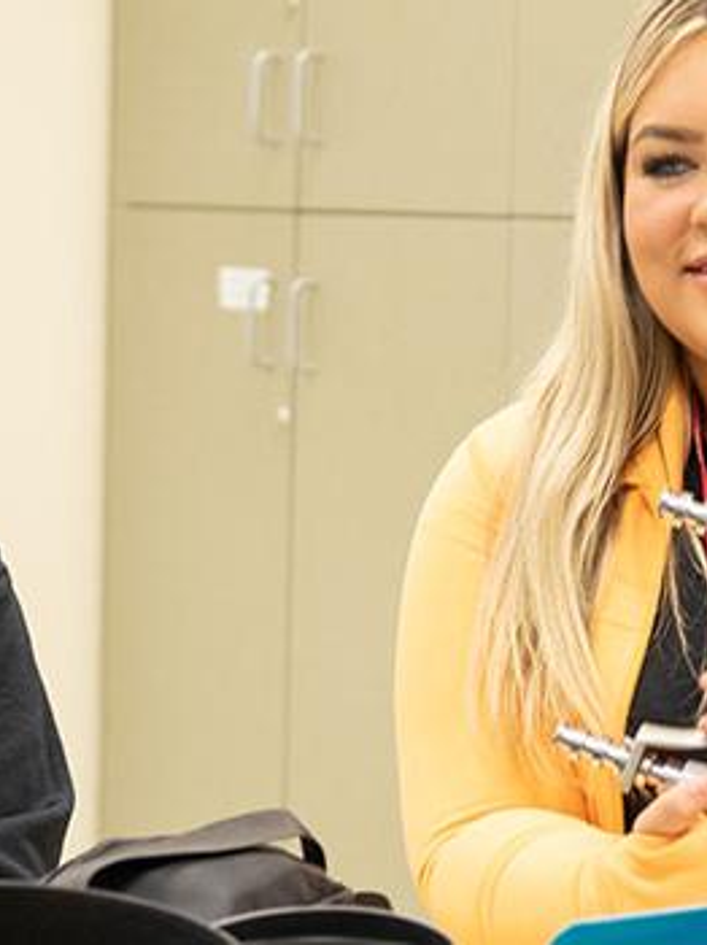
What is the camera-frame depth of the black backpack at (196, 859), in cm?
156.1
